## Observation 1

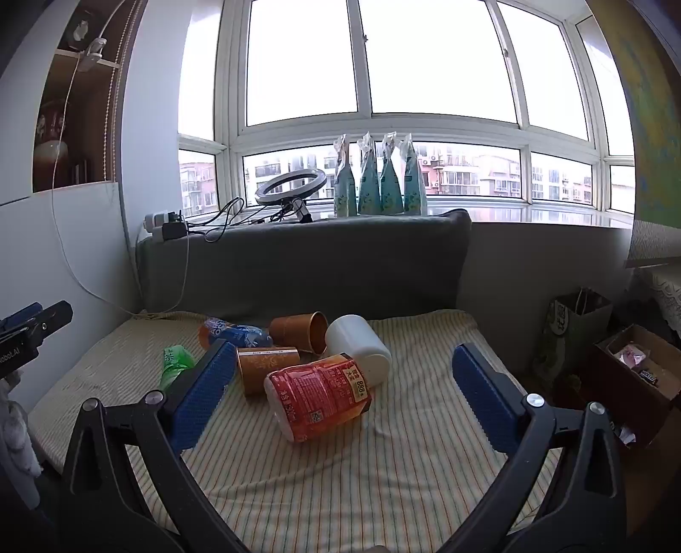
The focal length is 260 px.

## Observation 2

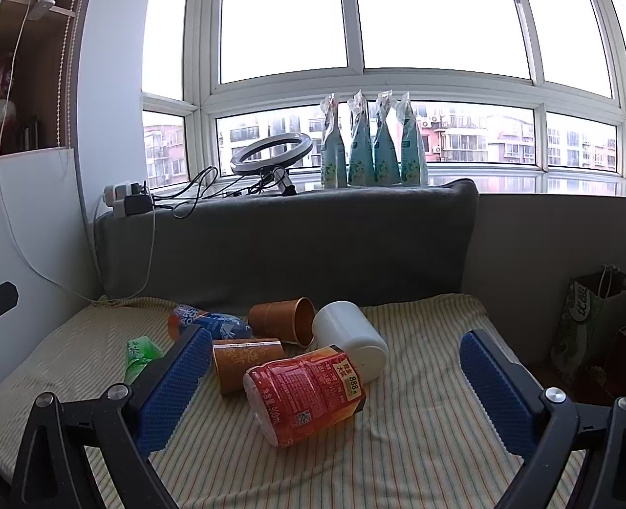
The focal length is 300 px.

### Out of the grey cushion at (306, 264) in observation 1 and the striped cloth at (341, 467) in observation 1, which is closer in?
The striped cloth, I think.

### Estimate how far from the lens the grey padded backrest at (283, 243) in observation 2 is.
21.4 inches.

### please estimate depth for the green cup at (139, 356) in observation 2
Its depth is about 12.5 inches.

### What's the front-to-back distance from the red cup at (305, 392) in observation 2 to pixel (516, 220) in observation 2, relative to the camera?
Looks like 9.4 inches.

